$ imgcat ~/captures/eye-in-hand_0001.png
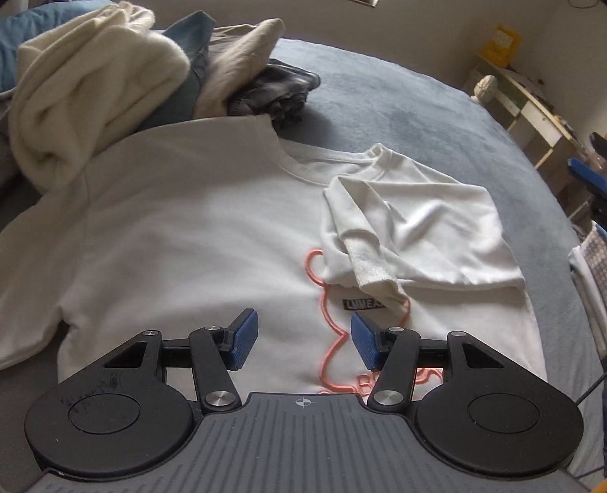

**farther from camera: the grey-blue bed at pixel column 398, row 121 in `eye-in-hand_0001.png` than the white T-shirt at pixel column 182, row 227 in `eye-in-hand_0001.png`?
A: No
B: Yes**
B

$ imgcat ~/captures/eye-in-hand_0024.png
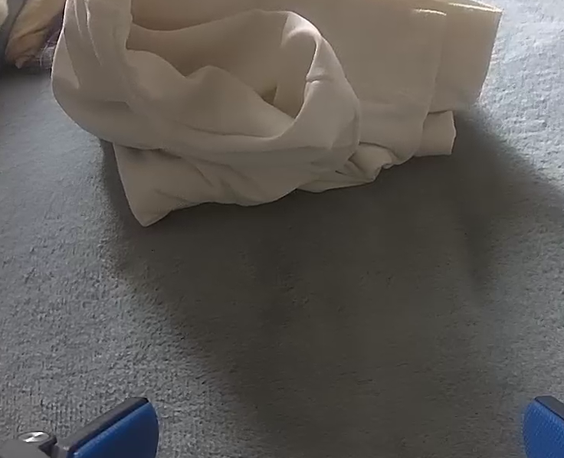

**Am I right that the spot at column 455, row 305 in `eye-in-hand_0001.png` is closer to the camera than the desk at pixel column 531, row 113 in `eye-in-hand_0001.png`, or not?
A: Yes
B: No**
A

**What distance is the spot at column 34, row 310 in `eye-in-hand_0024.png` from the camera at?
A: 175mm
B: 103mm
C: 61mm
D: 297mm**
D

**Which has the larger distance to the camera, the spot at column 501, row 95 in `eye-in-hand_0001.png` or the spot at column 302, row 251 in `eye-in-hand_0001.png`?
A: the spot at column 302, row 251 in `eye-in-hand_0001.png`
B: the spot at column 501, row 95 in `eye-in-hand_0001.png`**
B

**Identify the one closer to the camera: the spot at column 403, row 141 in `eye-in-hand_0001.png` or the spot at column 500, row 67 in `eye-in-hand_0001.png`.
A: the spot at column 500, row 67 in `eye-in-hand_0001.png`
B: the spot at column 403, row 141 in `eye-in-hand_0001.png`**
B

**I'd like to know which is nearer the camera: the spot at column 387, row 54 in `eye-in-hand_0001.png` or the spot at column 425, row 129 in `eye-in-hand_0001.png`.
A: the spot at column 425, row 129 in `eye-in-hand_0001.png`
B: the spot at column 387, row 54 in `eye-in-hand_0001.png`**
A

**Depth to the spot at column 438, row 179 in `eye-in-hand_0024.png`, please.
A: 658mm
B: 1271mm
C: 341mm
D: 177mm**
C

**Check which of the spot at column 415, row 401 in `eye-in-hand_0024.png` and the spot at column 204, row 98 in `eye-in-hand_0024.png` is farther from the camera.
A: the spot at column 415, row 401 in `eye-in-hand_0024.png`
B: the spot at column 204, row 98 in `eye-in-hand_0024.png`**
B

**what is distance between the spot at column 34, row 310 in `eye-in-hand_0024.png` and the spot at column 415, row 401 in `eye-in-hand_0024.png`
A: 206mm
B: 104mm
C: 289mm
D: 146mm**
A

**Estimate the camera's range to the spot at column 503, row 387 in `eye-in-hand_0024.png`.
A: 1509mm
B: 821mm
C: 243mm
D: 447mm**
C

